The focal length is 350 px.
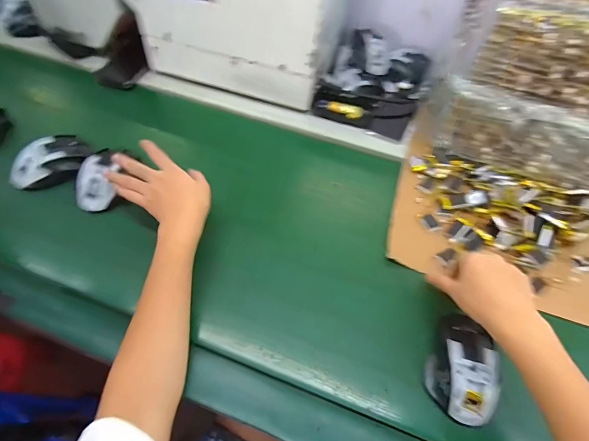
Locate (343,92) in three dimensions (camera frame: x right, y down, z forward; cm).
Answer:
(8.8, -23.6, 66.8)

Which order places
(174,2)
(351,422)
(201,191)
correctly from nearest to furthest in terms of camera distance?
(351,422) → (201,191) → (174,2)

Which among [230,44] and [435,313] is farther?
[230,44]

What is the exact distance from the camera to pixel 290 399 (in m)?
0.362

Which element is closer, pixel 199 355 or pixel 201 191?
pixel 199 355

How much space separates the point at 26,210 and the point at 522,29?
92.8 centimetres

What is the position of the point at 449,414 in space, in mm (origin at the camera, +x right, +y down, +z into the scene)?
(164, 208, 365)

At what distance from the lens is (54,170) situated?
50.7 cm

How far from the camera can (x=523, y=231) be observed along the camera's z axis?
1.679ft

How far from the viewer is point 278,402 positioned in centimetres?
36.2

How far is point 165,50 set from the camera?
2.178 feet

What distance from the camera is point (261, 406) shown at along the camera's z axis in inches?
14.17

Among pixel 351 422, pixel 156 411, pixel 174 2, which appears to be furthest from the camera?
pixel 174 2

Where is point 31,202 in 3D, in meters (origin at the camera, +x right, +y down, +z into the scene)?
(-0.574, -0.037, 0.719)

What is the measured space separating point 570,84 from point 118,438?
651mm

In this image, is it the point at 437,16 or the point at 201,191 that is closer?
the point at 201,191

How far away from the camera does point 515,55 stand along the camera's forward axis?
486mm

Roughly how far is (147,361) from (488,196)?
50.8cm

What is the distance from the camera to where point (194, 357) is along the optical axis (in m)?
0.370

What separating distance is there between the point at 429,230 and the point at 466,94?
0.202 meters

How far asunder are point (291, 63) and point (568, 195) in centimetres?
48.3

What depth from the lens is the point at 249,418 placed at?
1.165ft
